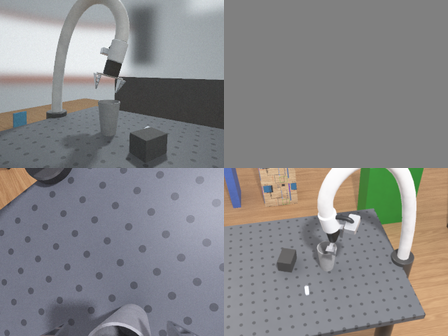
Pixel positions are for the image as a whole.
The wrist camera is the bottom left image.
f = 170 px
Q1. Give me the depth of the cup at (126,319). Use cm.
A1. 17.5

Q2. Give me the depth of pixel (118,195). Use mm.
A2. 274

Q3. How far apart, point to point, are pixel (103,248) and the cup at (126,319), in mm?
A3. 131

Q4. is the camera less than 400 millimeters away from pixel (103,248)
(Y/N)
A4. Y

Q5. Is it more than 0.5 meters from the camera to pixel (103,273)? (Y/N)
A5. N

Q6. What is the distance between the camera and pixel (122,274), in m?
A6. 0.268

